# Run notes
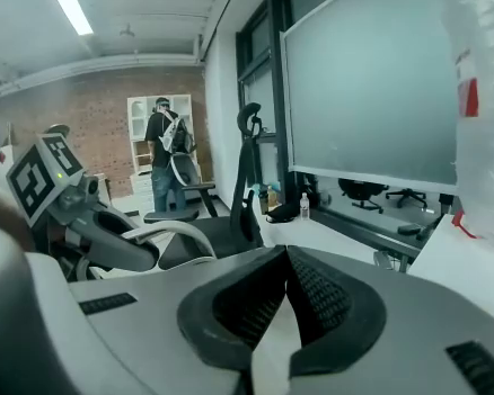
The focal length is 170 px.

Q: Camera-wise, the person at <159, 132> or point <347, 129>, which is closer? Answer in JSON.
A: {"result": "point <347, 129>"}
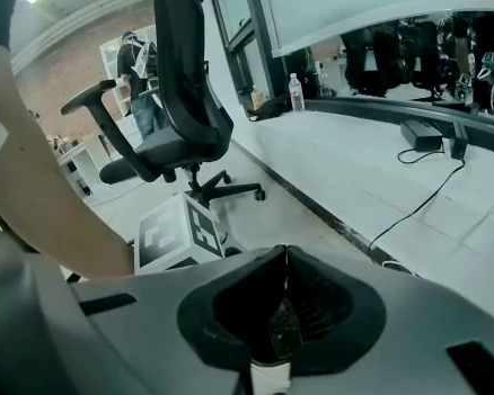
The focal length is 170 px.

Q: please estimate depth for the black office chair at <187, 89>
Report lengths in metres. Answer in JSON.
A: {"result_m": 0.52}
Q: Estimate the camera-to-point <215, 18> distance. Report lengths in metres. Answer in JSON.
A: {"result_m": 1.25}
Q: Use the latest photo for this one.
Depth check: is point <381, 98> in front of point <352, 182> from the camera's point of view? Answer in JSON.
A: {"result": false}
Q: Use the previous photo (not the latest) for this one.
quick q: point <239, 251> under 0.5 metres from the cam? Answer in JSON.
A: {"result": false}
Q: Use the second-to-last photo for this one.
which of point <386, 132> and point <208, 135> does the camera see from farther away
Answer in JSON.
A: {"result": "point <208, 135>"}
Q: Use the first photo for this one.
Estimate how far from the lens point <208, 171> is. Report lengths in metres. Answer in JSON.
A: {"result_m": 3.22}
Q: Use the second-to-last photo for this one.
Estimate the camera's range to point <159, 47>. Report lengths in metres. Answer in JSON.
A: {"result_m": 2.24}
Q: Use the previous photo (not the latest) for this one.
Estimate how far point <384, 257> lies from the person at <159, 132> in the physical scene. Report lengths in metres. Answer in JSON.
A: {"result_m": 2.45}
